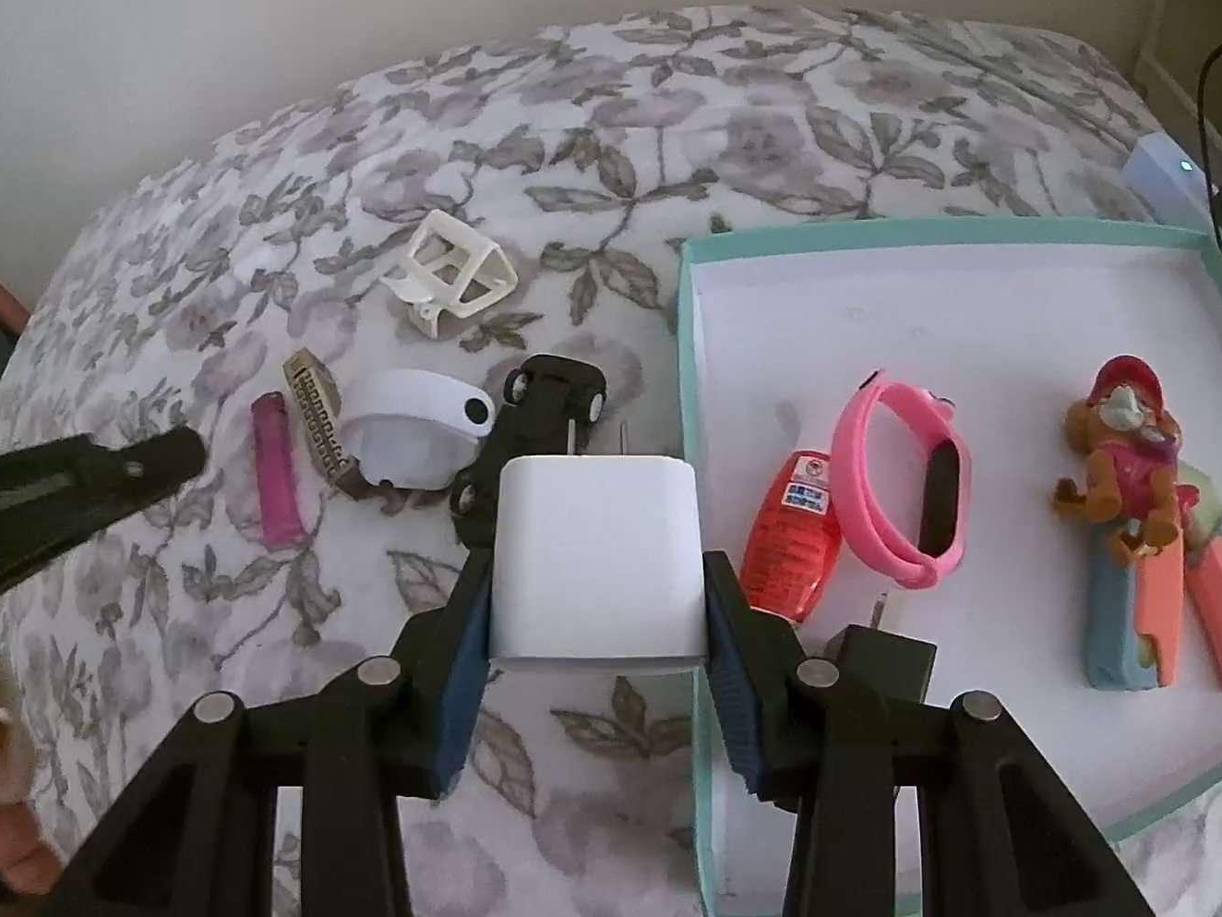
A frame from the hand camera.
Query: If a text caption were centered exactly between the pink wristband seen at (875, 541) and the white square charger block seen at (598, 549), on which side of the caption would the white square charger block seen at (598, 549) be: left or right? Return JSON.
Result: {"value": "left"}
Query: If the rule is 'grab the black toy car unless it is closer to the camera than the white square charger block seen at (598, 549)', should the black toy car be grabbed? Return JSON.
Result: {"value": "yes"}
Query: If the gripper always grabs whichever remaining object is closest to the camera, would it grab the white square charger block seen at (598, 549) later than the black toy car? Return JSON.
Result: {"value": "no"}
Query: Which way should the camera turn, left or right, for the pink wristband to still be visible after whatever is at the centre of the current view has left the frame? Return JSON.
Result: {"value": "right"}
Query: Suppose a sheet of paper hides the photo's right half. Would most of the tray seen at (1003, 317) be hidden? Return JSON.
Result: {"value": "yes"}
